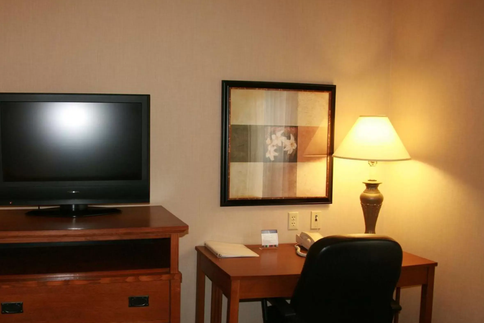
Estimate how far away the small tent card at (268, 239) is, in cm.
242.6
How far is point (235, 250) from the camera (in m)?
2.254
